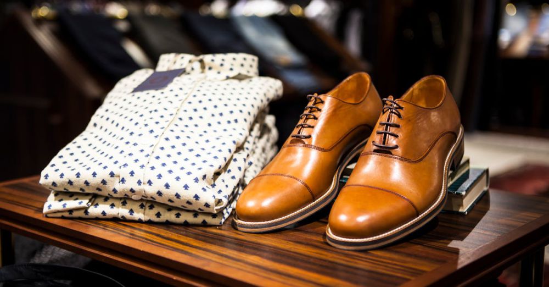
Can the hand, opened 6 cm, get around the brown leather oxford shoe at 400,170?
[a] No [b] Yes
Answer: a
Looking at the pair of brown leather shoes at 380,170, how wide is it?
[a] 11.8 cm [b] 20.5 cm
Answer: b
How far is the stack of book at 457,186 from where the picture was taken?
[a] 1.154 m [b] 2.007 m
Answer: a
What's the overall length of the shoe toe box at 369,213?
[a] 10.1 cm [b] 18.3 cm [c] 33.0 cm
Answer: a
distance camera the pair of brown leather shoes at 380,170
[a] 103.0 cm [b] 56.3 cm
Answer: a
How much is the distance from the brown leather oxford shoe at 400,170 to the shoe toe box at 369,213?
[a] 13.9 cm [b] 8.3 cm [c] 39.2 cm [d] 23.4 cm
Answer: b
